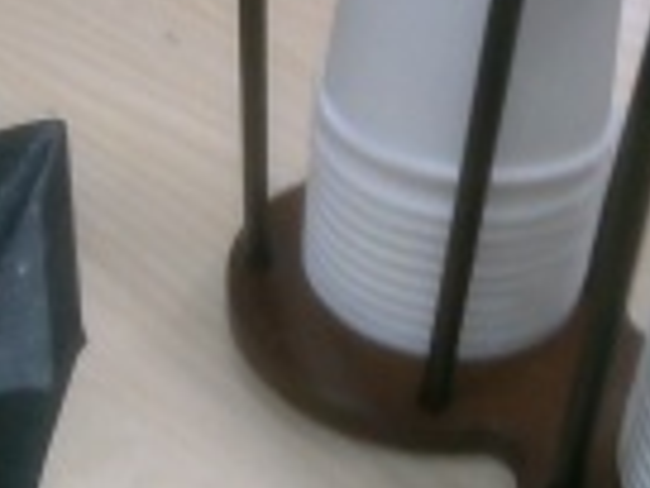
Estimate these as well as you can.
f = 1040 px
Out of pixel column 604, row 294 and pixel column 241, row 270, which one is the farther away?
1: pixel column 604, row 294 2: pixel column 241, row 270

2

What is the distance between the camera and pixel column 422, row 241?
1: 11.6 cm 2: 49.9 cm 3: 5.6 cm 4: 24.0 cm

4

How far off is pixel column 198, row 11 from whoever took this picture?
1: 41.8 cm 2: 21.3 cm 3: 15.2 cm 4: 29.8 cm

1

